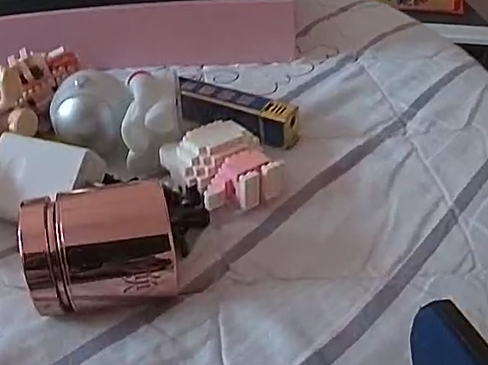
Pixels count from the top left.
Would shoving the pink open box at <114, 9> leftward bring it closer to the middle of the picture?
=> no
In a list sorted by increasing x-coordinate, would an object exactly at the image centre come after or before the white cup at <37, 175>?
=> after
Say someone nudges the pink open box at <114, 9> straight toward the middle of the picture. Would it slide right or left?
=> right
